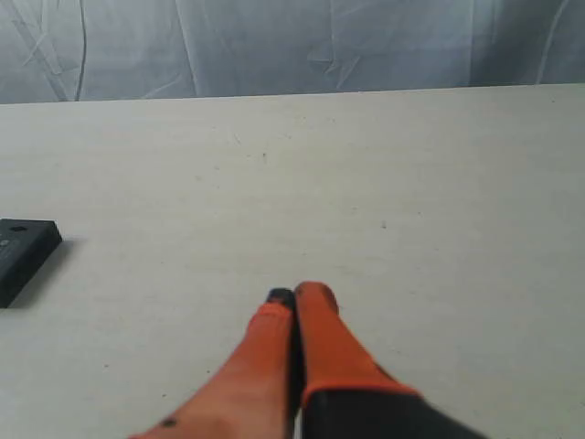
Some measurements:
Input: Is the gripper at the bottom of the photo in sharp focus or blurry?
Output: Blurry
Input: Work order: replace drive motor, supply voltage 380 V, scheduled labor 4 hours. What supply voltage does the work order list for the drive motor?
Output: The work order lists a supply voltage of 380 V.
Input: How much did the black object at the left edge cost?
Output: Can't tell from the photo.
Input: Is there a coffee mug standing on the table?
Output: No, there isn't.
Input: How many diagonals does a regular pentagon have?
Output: A regular pentagon has five diagonals.
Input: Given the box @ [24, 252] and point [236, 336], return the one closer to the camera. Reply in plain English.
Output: For the box @ [24, 252] versus point [236, 336], closer to the camera is point [236, 336].
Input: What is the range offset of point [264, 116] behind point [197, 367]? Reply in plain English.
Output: The camera's distance to point [264, 116] is greater than its distance to point [197, 367] by 0.304 m.
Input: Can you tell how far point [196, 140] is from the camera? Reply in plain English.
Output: The z-distance from the camera to point [196, 140] is 0.566 m.
